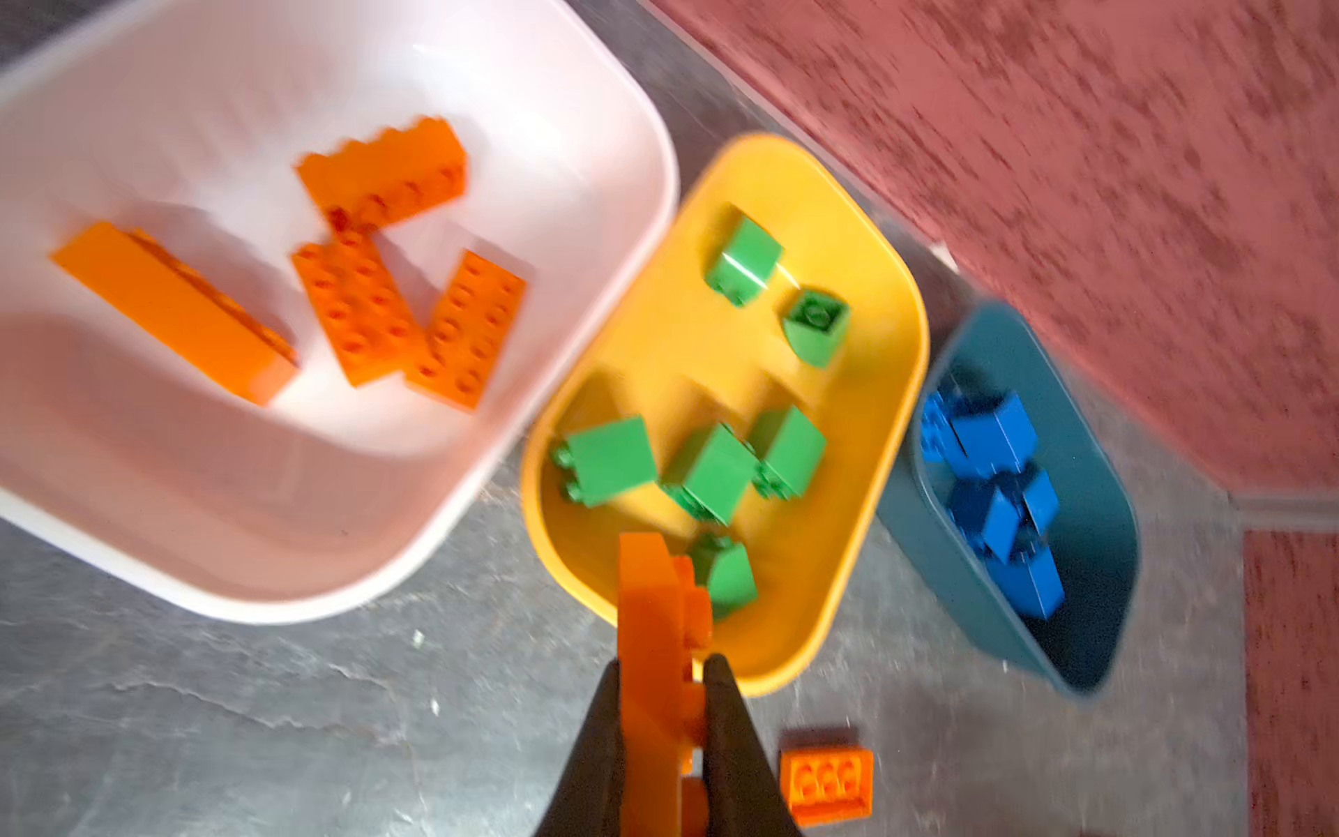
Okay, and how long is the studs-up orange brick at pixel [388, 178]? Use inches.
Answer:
About 2.5 inches, I think.
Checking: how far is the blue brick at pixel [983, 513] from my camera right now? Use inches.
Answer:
Estimated at 13.4 inches.
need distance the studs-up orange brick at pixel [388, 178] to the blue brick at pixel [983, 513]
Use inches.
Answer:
The distance is about 16.0 inches.
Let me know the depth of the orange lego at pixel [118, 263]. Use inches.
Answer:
I'd say 6.2 inches.
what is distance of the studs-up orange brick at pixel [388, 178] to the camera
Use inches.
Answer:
That's 7.7 inches.
